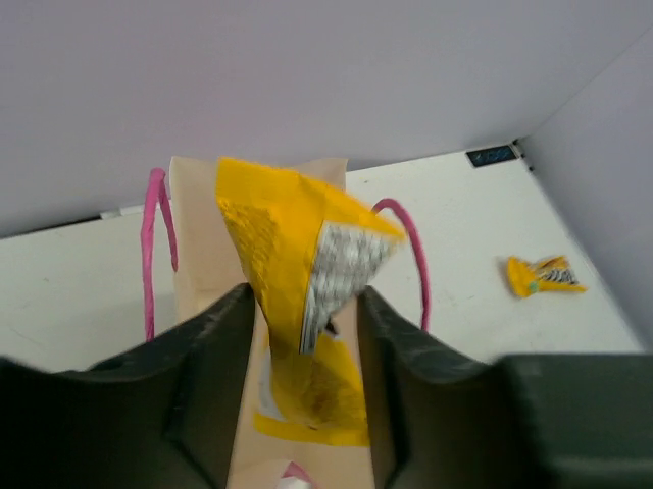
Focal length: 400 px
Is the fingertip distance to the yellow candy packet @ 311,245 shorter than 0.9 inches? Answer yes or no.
no
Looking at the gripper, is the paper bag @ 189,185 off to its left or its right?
left
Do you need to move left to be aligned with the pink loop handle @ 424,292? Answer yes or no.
no
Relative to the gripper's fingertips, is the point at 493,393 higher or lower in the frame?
lower
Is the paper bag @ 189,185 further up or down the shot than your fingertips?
up
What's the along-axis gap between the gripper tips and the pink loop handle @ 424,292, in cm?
21.3
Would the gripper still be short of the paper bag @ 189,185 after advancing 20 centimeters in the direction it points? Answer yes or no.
no
